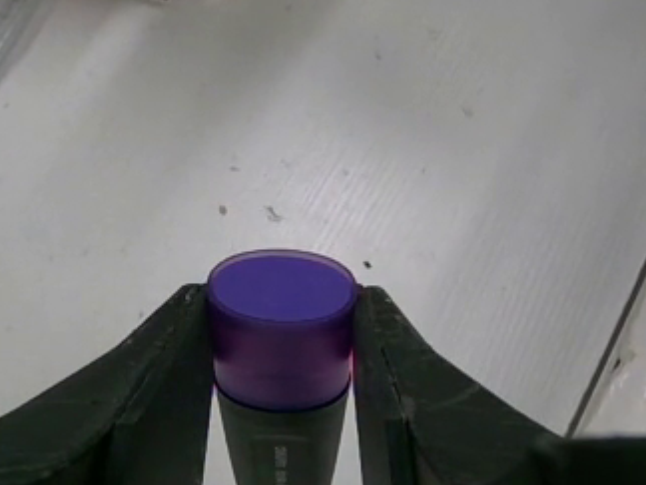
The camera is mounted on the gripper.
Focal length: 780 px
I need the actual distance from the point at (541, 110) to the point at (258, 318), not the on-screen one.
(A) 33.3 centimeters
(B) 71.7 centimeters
A

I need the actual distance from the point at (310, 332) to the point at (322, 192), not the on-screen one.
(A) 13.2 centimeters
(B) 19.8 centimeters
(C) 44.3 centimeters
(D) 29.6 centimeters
D

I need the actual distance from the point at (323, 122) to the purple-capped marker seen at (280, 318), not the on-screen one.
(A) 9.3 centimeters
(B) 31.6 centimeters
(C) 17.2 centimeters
B

